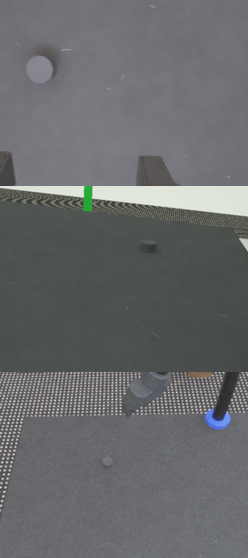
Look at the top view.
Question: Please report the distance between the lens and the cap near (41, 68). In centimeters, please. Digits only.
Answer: 31.7

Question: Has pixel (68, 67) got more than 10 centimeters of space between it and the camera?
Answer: yep

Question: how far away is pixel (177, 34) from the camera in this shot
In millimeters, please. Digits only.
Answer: 322

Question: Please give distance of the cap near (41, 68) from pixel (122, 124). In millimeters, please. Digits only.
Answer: 127

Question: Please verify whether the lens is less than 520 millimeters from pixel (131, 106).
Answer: yep

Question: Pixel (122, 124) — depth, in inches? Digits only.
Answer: 13.5

